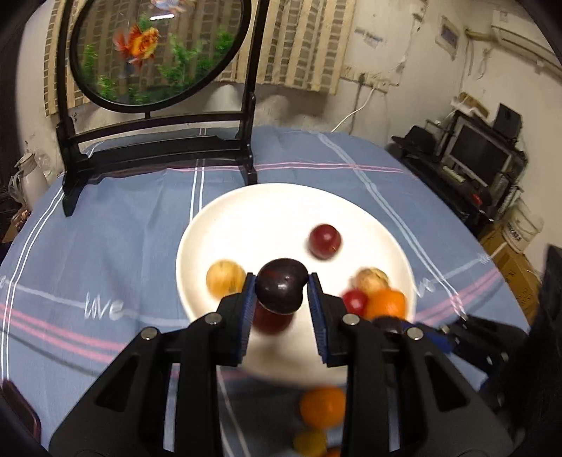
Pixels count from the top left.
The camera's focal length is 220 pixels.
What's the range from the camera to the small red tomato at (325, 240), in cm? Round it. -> 23 centimeters.
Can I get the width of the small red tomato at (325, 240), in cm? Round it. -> 4 centimeters.
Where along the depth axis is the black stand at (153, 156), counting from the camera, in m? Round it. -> 0.31 meters.
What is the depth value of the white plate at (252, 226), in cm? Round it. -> 26 centimeters.
